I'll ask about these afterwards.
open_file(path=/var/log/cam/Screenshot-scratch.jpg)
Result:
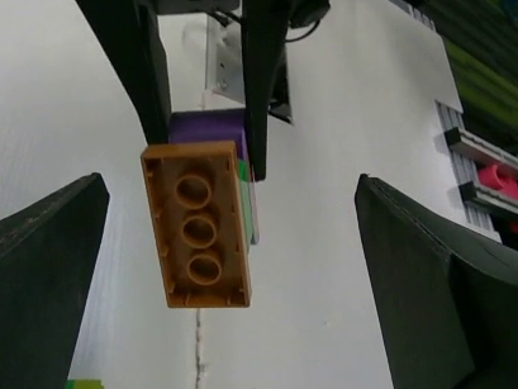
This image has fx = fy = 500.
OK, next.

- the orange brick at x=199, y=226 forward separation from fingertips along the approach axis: 0.7 cm
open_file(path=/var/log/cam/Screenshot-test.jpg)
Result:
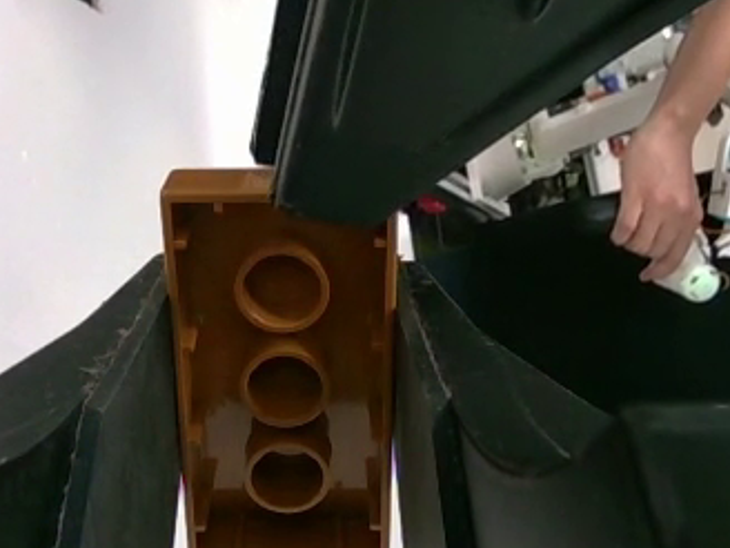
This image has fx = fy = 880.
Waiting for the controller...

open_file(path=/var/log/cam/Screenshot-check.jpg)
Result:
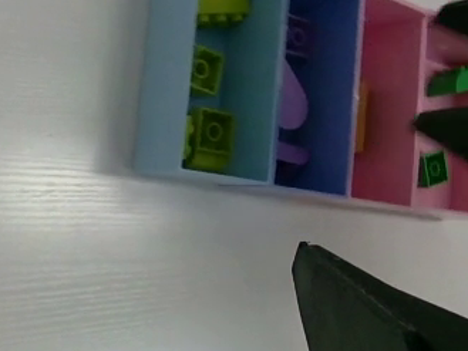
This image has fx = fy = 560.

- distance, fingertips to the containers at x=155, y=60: 27.1 cm
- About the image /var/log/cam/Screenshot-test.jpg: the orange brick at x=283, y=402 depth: 13.3 cm
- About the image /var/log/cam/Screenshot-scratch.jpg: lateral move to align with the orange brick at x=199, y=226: Left 1.2 cm
